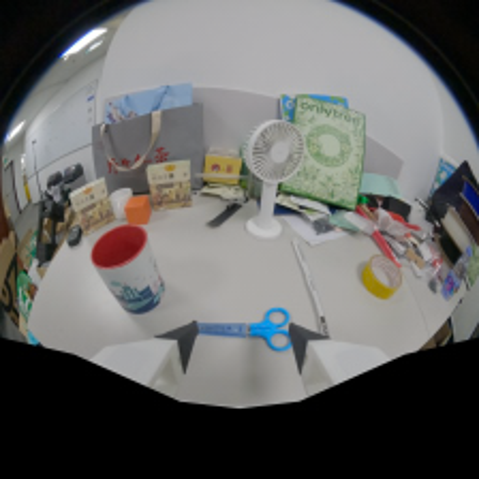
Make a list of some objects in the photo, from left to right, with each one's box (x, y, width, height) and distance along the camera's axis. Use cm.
1. small beige box: [71, 177, 44, 58], 32.2 cm
2. gray gift bag: [92, 103, 113, 92], 34.9 cm
3. white mug: [92, 225, 73, 89], 24.1 cm
4. white cup: [109, 188, 24, 32], 35.1 cm
5. orange cube: [124, 195, 28, 30], 34.9 cm
6. small beige box: [148, 160, 44, 50], 38.3 cm
7. blue scissors: [197, 308, 94, 43], 21.0 cm
8. yellow box: [203, 154, 39, 30], 45.1 cm
9. white handheld fan: [246, 120, 60, 120], 26.4 cm
10. green paper bag: [280, 94, 86, 116], 40.6 cm
11. white pen: [293, 237, 36, 101], 21.5 cm
12. yellow tape roll: [361, 254, 41, 45], 28.2 cm

